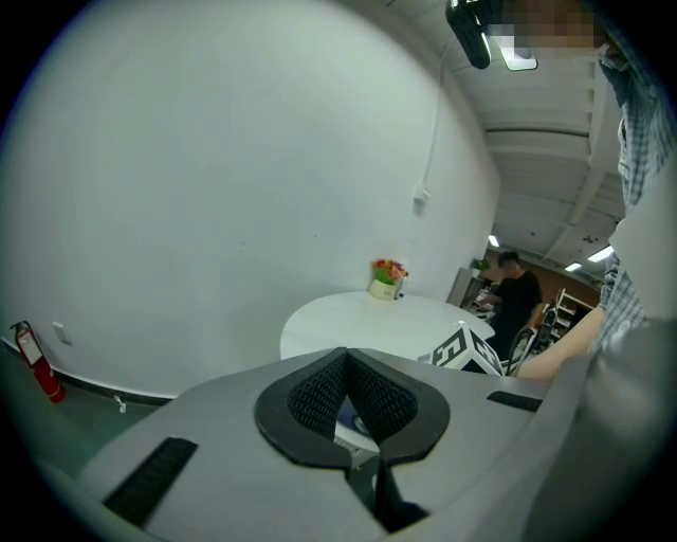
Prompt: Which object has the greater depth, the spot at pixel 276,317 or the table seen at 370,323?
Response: the spot at pixel 276,317

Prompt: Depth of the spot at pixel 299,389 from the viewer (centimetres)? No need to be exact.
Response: 6 centimetres

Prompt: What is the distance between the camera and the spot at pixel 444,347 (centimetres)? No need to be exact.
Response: 16 centimetres

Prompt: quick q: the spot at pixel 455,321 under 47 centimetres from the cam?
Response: no

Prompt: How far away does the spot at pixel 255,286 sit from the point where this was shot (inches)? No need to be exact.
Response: 21 inches

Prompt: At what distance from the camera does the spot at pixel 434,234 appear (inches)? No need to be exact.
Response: 38 inches

